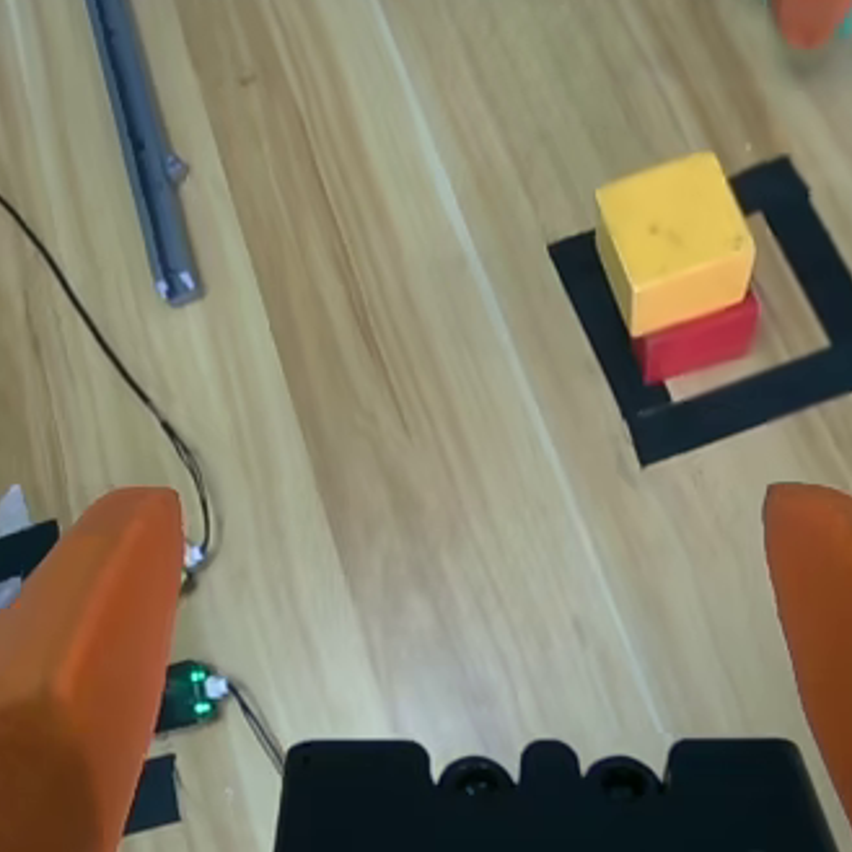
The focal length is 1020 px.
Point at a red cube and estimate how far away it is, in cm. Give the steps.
Pixel: (721, 337)
Edges: (641, 366), (756, 319)
Apparent size = sqrt((756 - 641)**2 + (366 - 319)**2) = 124 px
Physical size ~ 4.3 cm
Depth = focal length * physical size / apparent size = 1020 * 4.3 / 124 = 35.4 cm
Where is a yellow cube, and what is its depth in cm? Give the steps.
Pixel: (674, 236)
Edges: (649, 172), (700, 313)
Apparent size = sqrt((700 - 649)**2 + (313 - 172)**2) = 150 px
Physical size ~ 4.9 cm
Depth = focal length * physical size / apparent size = 1020 * 4.9 / 150 = 33.3 cm
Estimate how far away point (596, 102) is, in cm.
42.8
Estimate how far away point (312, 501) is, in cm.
39.8
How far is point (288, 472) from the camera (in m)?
0.403
